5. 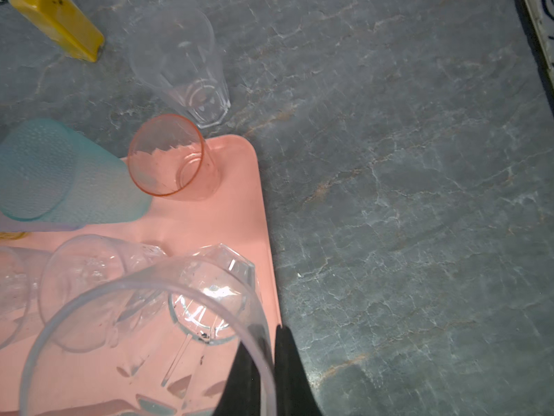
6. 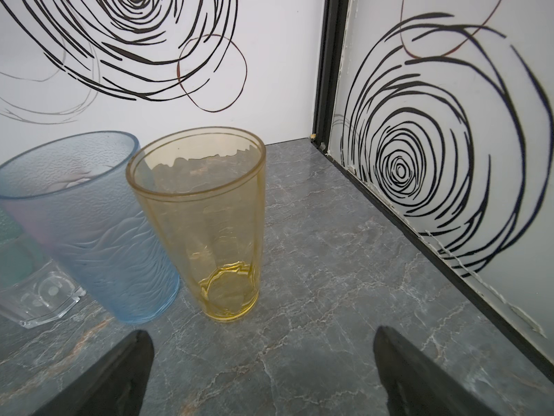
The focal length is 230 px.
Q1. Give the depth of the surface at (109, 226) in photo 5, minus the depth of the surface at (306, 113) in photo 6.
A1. -21.7 centimetres

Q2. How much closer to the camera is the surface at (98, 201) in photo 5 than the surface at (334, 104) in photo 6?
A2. 28.3 centimetres

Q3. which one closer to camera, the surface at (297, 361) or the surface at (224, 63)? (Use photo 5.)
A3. the surface at (297, 361)

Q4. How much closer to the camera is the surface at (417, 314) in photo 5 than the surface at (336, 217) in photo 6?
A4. 6.1 centimetres

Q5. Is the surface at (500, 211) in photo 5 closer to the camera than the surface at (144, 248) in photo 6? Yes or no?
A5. no

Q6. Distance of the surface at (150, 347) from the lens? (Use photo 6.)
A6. 9.1 centimetres

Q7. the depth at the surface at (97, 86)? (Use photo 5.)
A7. 31.8 centimetres

